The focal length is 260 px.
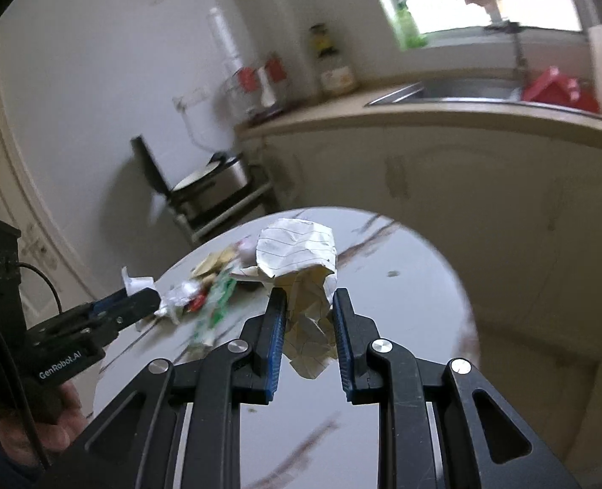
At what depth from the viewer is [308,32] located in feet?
3.149

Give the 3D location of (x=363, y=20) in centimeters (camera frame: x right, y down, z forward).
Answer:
(27.3, -98.1, 80.7)

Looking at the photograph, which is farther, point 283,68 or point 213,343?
point 283,68

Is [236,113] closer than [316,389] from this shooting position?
No

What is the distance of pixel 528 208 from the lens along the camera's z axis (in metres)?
0.406

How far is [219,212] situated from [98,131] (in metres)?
0.676

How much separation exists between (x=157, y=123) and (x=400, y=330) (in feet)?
3.876

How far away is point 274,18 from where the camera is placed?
35.60 inches

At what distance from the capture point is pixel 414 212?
0.689 m

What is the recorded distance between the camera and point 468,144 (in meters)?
0.445

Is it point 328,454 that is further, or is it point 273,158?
point 273,158

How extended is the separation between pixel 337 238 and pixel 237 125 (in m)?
1.026

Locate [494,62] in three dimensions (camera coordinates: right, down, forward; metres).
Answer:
(0.709, -0.652, 0.572)

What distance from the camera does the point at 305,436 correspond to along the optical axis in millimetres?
176

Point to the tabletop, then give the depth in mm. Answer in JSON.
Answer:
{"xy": [415, 297], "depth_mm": 250}

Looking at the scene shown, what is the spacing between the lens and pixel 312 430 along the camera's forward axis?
0.179 metres

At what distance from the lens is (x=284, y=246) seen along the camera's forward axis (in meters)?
0.122

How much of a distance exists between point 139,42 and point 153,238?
0.928 meters
